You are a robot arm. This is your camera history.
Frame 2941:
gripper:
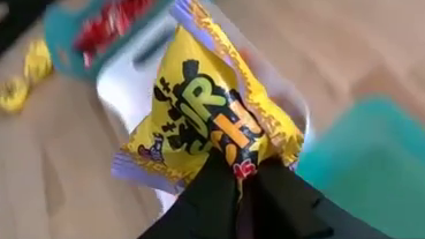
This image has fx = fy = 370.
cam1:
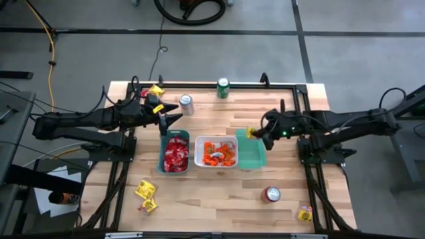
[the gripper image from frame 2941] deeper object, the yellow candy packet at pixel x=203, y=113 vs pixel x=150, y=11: Pixel x=150, y=11.
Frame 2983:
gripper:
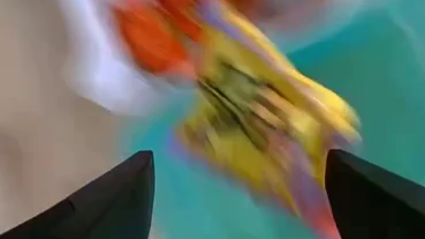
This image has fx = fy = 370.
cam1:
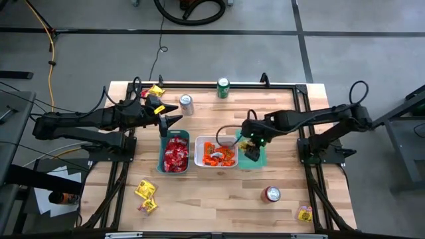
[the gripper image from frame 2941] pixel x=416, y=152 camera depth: 28.6 centimetres.
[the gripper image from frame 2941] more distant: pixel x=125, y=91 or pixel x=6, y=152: Pixel x=6, y=152.
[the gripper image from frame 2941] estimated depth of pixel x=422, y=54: 31.1 centimetres.
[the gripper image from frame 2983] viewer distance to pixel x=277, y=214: 25.1 centimetres.
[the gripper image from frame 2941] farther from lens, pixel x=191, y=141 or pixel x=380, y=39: Pixel x=380, y=39.
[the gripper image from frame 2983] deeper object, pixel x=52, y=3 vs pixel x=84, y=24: Pixel x=52, y=3.
